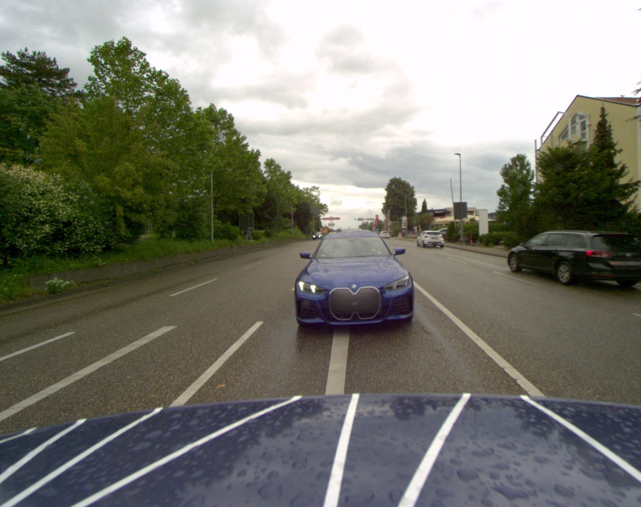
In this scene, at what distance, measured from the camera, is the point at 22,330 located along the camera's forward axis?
23.5 ft

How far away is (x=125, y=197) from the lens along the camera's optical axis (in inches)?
486

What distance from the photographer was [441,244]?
25445mm

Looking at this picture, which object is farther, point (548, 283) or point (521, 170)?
point (521, 170)

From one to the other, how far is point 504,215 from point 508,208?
119 centimetres

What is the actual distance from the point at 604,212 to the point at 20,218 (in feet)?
77.6

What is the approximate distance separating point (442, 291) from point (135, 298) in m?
8.33

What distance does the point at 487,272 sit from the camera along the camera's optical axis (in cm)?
1166

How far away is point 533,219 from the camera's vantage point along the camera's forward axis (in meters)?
16.9

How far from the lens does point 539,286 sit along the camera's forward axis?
340 inches

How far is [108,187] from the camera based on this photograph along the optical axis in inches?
523

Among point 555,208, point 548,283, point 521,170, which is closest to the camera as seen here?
point 548,283

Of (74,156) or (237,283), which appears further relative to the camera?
(74,156)

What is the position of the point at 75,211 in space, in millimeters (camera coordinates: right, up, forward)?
(-7986, 1452, 11844)

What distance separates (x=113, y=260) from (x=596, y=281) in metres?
15.2

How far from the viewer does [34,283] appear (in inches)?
393

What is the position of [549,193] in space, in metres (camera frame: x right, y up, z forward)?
(11.59, 3.00, 15.07)

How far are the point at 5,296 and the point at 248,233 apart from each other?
78.0ft

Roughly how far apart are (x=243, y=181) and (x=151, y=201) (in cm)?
1210

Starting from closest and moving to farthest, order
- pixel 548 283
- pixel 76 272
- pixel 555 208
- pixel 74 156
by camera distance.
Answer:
pixel 548 283 < pixel 76 272 < pixel 74 156 < pixel 555 208

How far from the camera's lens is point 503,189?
139 feet

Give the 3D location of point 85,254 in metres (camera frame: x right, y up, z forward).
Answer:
(-7.95, 0.03, 12.34)

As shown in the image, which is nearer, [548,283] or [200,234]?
[548,283]
